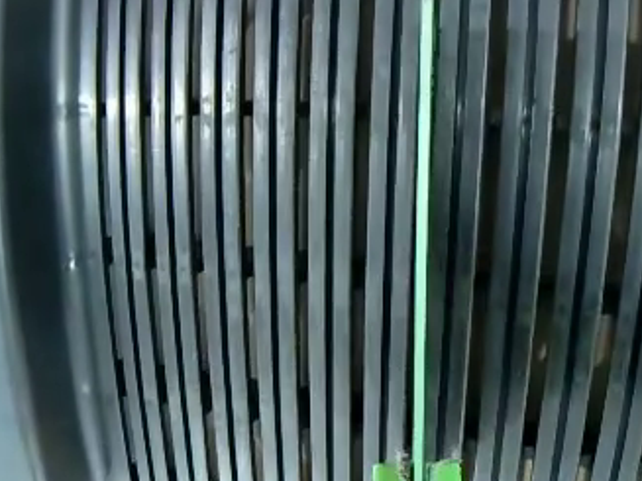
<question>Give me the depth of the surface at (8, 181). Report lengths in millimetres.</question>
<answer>191</answer>
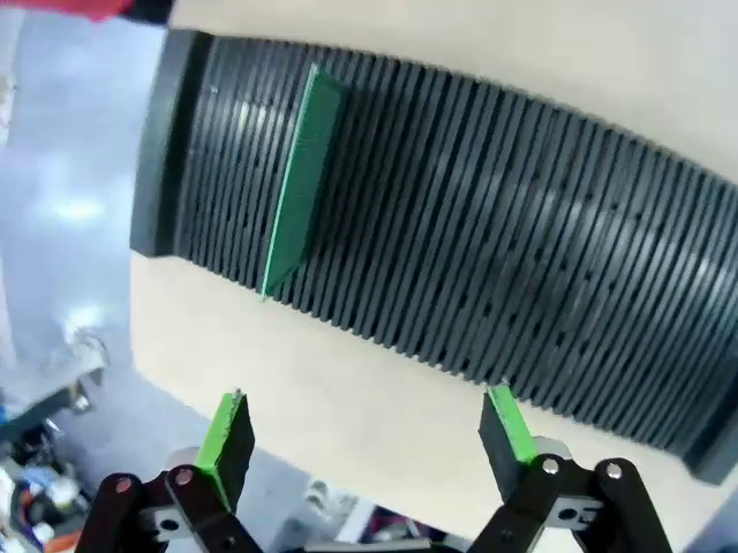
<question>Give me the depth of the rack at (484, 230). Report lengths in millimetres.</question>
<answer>231</answer>
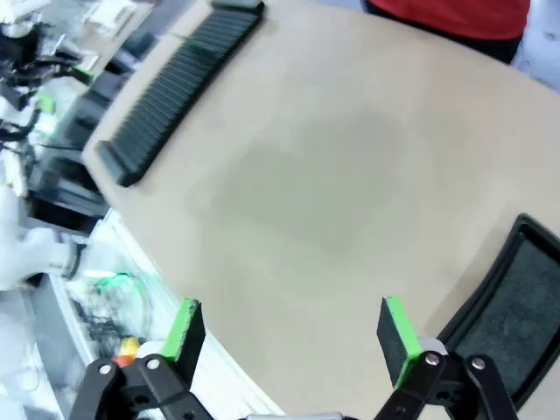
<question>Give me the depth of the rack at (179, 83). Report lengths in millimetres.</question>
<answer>603</answer>
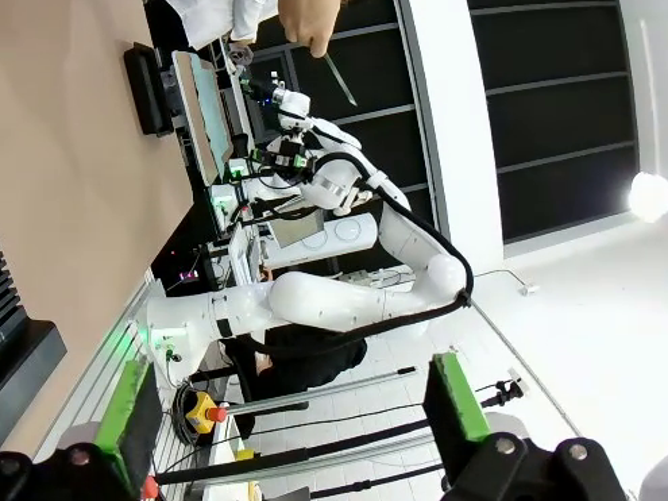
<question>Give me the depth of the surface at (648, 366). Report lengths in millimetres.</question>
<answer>3337</answer>
